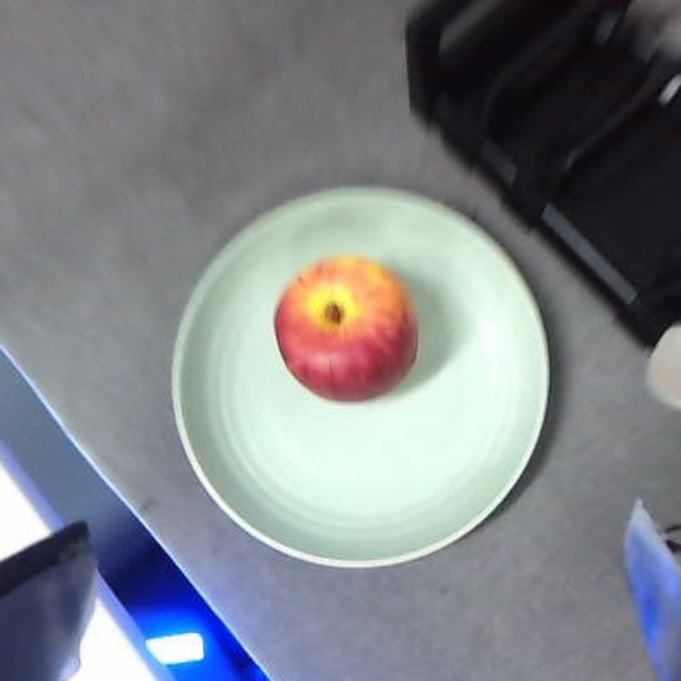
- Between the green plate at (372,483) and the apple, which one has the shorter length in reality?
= apple
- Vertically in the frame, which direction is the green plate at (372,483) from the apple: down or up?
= down
